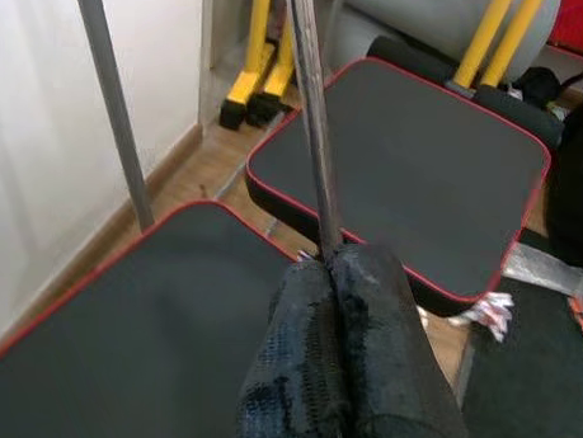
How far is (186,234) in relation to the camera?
1.434 feet

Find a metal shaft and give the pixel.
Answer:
(310,100)

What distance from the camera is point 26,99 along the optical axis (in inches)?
24.89

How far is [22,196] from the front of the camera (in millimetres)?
717

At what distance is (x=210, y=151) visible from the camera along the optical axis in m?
1.17

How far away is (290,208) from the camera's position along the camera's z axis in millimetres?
550

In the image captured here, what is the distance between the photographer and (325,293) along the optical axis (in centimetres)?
8.4

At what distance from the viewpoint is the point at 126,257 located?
416mm

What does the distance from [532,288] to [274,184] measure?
0.73 m

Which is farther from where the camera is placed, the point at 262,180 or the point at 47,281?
the point at 47,281

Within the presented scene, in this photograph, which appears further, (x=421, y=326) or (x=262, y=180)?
(x=262, y=180)

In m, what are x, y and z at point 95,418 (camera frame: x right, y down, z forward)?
(-0.126, 0.128, 0.343)

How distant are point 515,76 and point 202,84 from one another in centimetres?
77.1

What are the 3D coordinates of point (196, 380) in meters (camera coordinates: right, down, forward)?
(-0.065, 0.110, 0.364)

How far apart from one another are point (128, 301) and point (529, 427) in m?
0.76

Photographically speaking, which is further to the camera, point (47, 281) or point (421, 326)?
point (47, 281)

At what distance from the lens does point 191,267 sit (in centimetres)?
41.8

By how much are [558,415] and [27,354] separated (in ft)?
2.85
